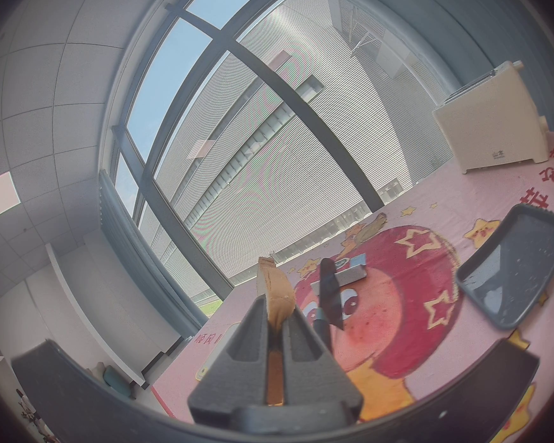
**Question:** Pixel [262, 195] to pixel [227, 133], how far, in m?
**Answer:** That's roughly 0.397 meters.

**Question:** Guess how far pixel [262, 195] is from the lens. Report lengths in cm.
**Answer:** Approximately 88.8 centimeters.

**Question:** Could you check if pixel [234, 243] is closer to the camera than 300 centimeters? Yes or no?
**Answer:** Yes.

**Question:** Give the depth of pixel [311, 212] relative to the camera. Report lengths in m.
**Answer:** 0.827 meters from the camera.

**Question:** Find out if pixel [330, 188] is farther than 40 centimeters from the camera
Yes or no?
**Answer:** Yes.

